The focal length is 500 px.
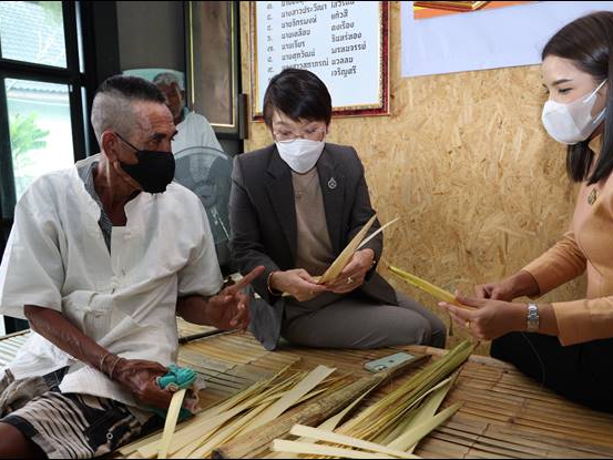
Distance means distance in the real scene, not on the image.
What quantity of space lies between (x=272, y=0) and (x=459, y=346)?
1541 millimetres

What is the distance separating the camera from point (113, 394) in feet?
4.37

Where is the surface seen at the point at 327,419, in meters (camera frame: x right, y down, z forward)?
(0.06, 0.54, 1.43)

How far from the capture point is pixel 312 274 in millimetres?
2032

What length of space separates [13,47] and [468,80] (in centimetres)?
217

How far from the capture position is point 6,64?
2.45 metres

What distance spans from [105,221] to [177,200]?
0.74 feet

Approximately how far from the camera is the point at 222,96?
2.18 m

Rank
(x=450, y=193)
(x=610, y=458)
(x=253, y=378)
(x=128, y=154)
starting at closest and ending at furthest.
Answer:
(x=610, y=458)
(x=128, y=154)
(x=253, y=378)
(x=450, y=193)

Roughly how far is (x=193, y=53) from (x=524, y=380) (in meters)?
1.95

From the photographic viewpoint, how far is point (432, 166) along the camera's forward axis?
7.40 feet

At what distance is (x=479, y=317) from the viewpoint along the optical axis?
51.4 inches

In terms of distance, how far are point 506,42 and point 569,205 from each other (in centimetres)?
70

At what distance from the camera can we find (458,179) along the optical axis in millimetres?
2220

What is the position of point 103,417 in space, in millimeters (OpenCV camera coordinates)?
(-521, 482, 1309)

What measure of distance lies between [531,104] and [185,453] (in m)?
1.81

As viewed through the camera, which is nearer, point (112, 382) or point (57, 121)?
point (112, 382)

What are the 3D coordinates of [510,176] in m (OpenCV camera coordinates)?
(0.87, -0.23, 2.11)

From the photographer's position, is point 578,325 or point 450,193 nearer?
point 578,325

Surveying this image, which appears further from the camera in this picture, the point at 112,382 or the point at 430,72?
the point at 430,72

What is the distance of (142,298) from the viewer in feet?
4.88

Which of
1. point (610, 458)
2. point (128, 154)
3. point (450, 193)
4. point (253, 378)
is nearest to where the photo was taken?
point (610, 458)

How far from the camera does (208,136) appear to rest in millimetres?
2252
